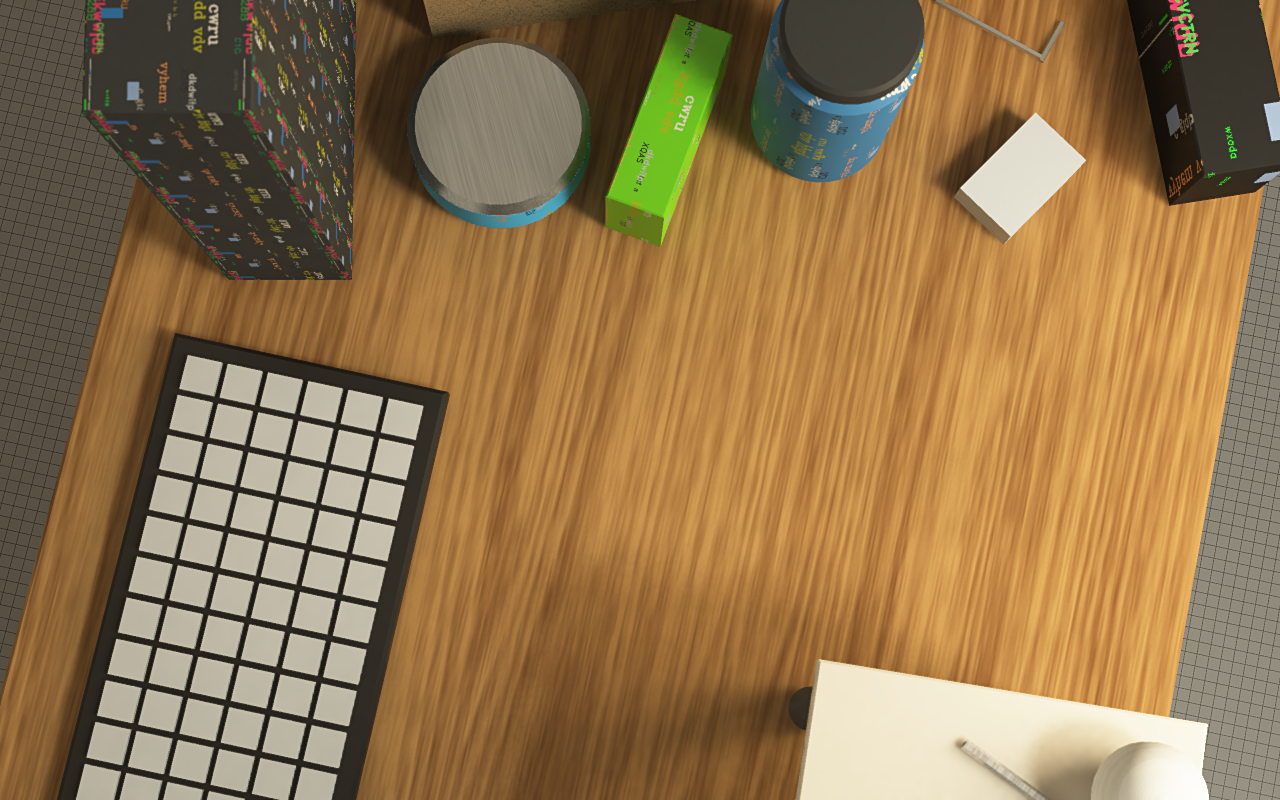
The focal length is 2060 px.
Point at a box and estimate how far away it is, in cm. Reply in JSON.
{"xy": [667, 130], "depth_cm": 92.3}
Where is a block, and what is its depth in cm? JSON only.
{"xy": [1019, 178], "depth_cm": 96.7}
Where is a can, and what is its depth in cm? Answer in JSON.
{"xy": [499, 132], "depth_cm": 94.8}
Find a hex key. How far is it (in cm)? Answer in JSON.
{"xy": [1003, 36], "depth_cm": 99.3}
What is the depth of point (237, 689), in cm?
92.7
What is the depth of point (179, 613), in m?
0.931
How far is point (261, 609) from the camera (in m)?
0.932
